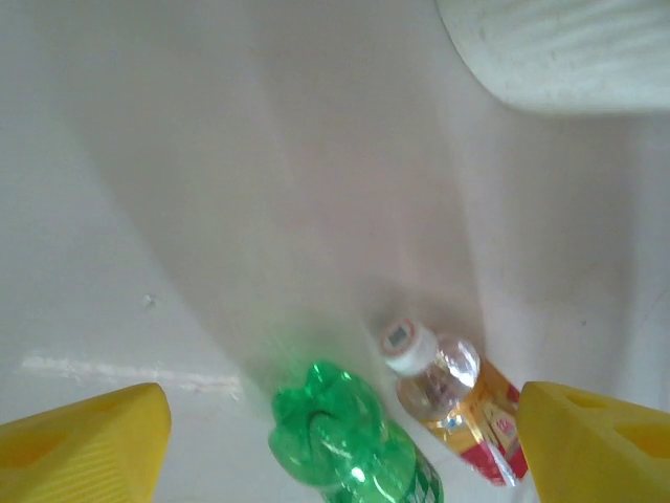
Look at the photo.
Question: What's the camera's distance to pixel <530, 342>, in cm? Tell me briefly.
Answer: The range from the camera to pixel <530, 342> is 32.8 centimetres.

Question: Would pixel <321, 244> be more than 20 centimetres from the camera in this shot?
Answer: Yes

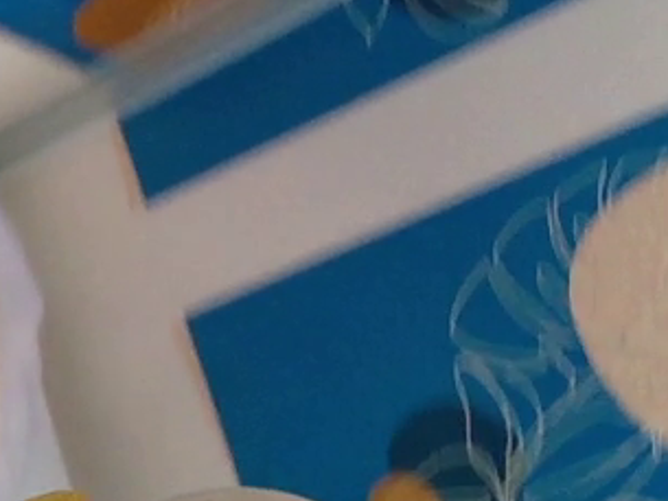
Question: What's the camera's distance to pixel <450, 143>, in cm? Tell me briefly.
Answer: The range from the camera to pixel <450, 143> is 73.7 centimetres.

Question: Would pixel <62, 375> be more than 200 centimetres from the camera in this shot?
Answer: No

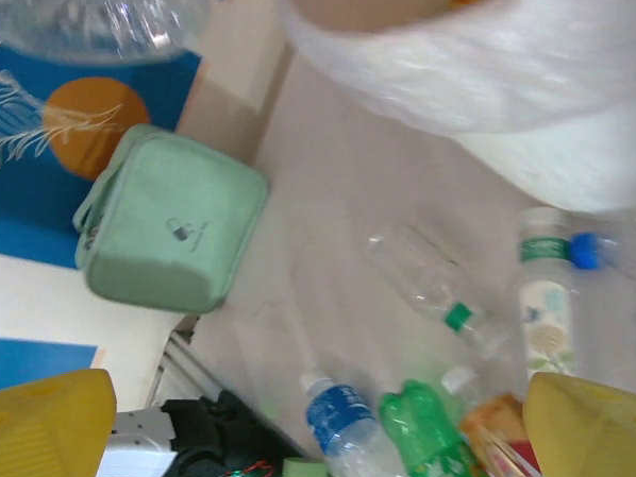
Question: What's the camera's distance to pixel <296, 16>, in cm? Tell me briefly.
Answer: The range from the camera to pixel <296, 16> is 21.2 centimetres.

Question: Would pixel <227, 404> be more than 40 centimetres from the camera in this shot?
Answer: Yes

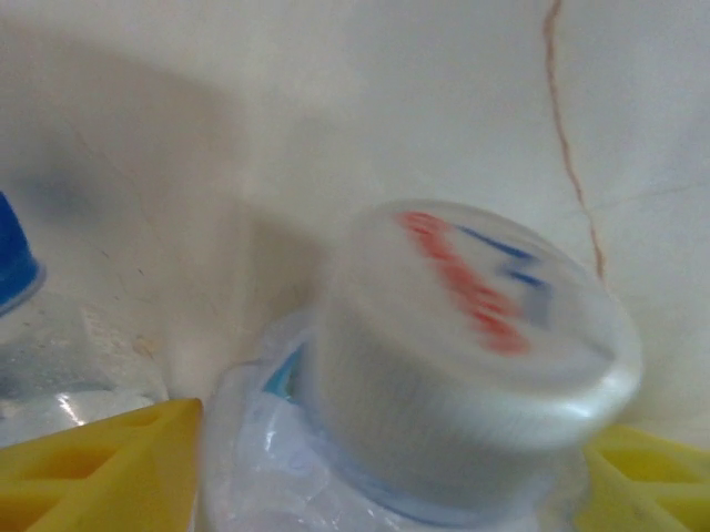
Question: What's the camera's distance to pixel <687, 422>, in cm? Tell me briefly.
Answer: The range from the camera to pixel <687, 422> is 8.2 centimetres.

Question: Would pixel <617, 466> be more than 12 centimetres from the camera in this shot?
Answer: No

